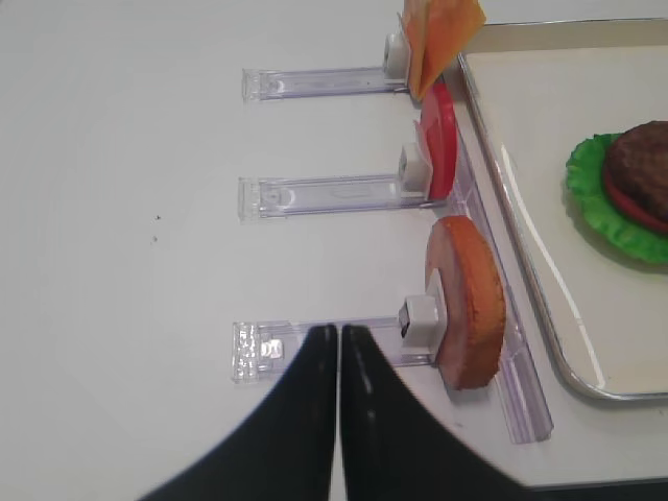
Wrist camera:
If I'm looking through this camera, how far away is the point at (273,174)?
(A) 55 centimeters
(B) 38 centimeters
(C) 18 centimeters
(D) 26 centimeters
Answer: B
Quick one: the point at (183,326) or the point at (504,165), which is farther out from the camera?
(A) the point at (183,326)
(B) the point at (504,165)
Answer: B
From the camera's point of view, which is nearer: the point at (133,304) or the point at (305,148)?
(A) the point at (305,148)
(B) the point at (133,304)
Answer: B
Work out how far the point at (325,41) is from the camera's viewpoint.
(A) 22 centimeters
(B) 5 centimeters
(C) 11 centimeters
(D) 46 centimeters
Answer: D
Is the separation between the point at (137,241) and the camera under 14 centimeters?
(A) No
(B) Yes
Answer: A
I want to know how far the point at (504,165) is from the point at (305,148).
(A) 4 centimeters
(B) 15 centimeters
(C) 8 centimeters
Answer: B
